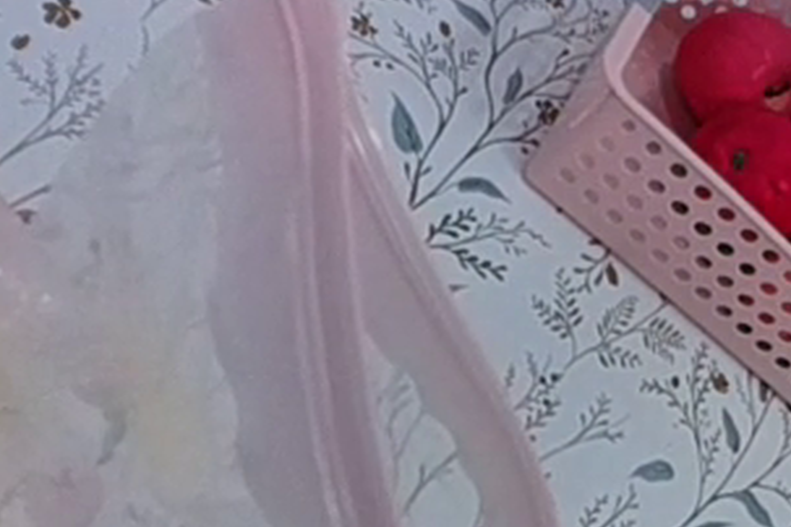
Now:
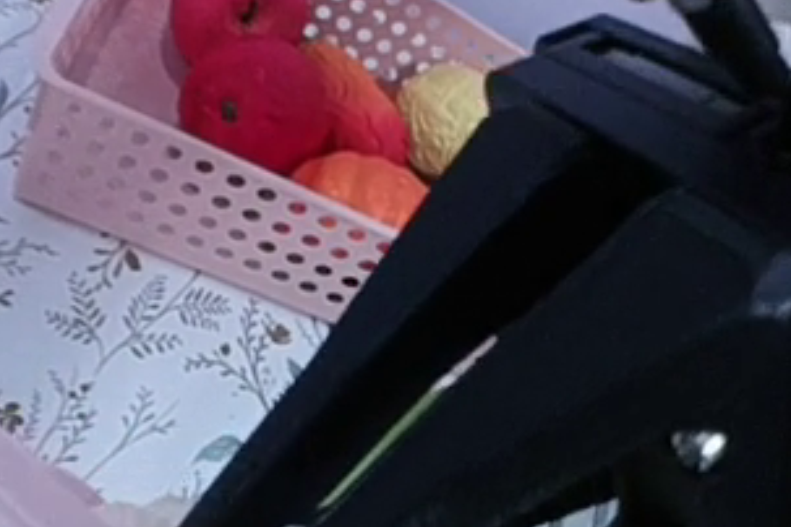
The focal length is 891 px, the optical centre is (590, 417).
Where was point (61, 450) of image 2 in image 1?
[524, 426]
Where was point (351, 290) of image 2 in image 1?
out of view
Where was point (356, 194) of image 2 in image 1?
out of view
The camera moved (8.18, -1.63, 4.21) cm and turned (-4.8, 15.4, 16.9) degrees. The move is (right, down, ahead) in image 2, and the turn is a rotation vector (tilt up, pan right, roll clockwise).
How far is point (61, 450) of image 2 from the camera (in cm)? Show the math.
In image 1: (524, 426)
Lens distortion: too large to triangulate
Estimated depth ≈ 30.7 cm
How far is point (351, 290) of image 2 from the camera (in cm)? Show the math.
In image 1: out of view, so can't triangulate
Estimated depth ≈ 40.7 cm
